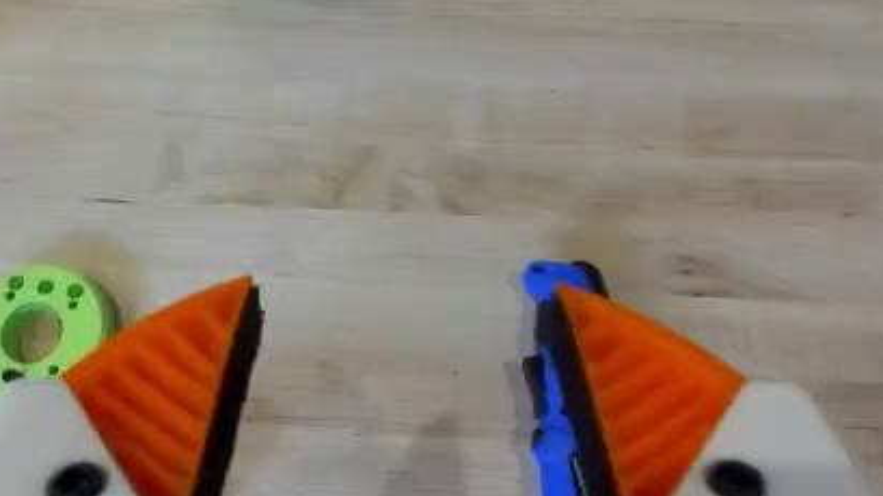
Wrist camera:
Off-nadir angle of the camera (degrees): 22 deg
